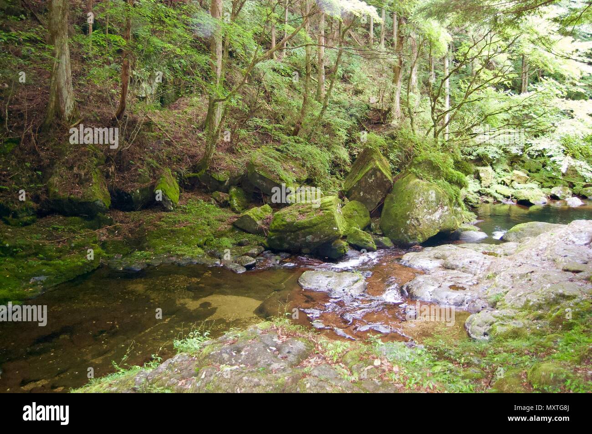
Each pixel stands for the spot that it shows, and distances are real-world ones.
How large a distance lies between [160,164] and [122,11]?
4.80m

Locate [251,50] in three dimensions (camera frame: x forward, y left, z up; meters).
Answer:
(10.66, 1.51, 5.58)

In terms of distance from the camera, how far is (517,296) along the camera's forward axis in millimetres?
5734

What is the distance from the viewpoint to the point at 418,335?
5.45 metres

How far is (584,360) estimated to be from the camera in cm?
323

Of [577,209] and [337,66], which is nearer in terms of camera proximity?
[337,66]

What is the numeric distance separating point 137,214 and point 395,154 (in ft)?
35.3

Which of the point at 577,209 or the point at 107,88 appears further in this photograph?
the point at 577,209

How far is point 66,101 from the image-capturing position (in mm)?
9094

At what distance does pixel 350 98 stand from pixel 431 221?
819 centimetres

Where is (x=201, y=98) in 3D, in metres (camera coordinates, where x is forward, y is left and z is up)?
(14.16, 4.21, 5.27)

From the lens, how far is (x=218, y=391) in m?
3.20

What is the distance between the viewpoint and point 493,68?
16.3 m

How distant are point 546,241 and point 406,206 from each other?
162 inches

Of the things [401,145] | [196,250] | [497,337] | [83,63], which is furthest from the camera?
[401,145]

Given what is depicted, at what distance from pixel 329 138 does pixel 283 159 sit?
110 inches

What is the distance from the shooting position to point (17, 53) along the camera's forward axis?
930cm

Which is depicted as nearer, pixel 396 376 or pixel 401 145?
pixel 396 376

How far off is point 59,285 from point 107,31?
8.97 metres

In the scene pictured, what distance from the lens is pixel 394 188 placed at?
39.5 feet

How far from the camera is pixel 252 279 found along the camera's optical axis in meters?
8.23

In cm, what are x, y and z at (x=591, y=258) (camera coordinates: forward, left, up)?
(623, -580, -81)

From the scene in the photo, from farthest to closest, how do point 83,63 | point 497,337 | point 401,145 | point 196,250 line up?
point 401,145 > point 83,63 > point 196,250 > point 497,337
